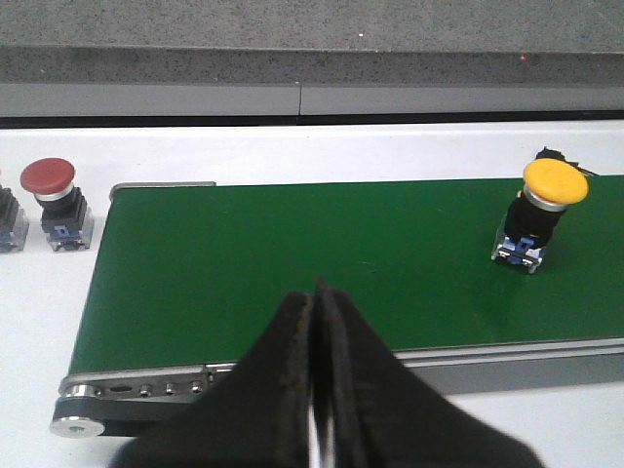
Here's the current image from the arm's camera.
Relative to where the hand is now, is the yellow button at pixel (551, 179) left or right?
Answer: Right.
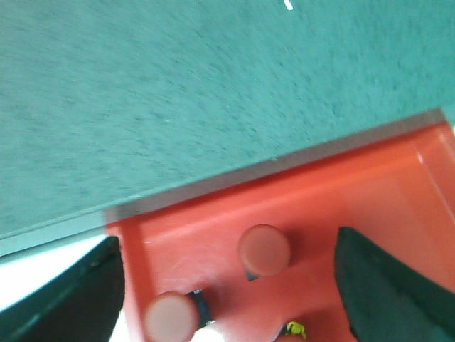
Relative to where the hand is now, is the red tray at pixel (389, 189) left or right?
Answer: Right.
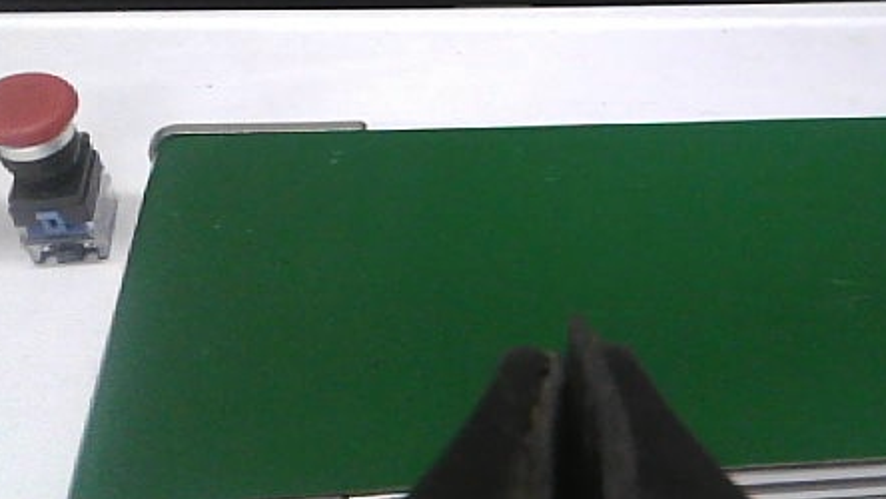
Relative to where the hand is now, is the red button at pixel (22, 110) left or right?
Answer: Left.
